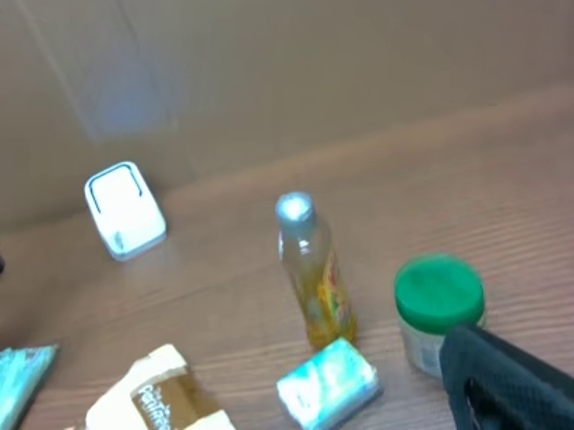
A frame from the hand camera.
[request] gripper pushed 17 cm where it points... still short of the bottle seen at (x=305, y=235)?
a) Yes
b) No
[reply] a) Yes
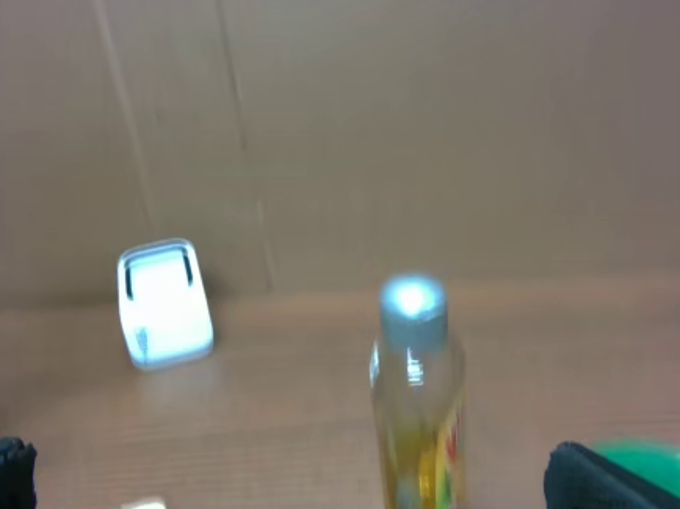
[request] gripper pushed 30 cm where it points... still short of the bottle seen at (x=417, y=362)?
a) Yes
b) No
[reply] b) No
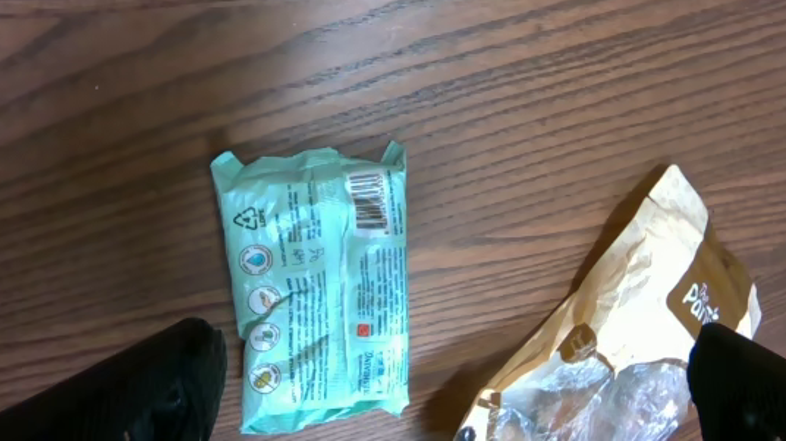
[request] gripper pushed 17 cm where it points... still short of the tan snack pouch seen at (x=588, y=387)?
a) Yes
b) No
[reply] b) No
